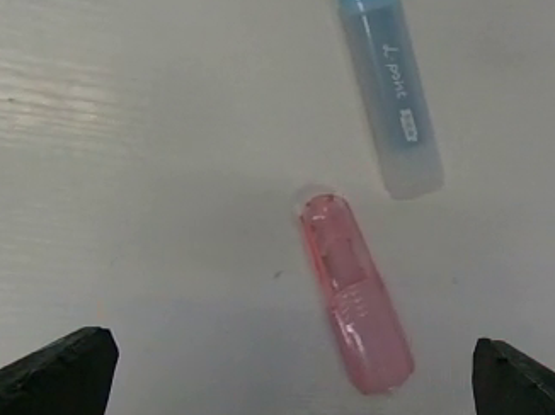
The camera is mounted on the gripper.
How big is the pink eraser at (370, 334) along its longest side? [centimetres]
Approximately 9 centimetres.
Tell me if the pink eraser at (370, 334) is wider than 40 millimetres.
No.
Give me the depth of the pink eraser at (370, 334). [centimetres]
It's about 27 centimetres away.
